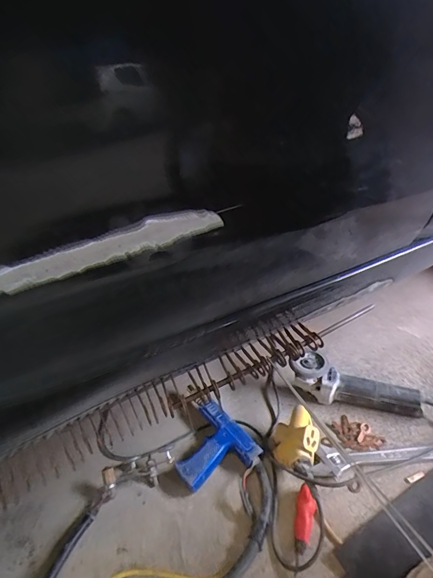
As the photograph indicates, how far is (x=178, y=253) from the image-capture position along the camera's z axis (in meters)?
0.353

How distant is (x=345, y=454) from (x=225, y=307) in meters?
0.470

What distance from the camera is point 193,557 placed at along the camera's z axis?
23.31 inches

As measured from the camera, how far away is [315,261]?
463 millimetres

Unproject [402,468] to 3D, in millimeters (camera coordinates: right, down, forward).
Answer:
(351, 339, 683)

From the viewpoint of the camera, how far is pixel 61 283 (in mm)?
312

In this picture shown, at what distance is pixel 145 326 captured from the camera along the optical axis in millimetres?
386

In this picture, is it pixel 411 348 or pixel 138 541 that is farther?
pixel 411 348

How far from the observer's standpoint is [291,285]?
478 millimetres

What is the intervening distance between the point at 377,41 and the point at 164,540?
0.776m

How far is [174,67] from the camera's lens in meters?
0.261

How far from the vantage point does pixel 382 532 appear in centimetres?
58.3

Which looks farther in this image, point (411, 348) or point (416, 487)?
point (411, 348)

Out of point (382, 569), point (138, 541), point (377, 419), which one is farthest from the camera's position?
point (377, 419)

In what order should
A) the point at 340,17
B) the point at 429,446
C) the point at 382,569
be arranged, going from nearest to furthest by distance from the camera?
the point at 340,17 < the point at 382,569 < the point at 429,446

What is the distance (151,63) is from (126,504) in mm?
706

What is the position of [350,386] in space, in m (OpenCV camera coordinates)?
(0.292, 0.213, 0.791)

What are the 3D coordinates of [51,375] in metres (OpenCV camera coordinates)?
(-0.164, 0.086, 0.359)

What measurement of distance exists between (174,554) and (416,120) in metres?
0.735

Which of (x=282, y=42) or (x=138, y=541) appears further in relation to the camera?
(x=138, y=541)

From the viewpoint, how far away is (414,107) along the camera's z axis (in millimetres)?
438

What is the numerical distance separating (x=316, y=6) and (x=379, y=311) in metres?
0.904

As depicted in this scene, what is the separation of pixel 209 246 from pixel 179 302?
6.9 centimetres
